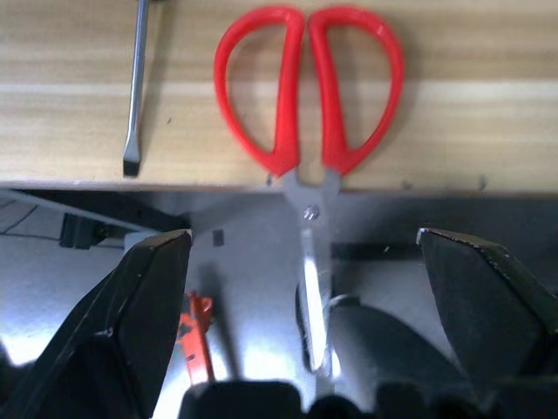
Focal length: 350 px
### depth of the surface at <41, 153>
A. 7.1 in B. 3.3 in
A. 7.1 in

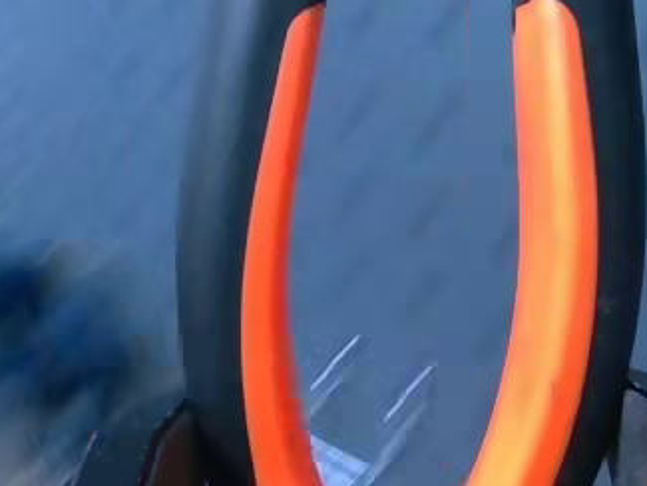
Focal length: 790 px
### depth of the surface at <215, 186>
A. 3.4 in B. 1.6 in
A. 3.4 in

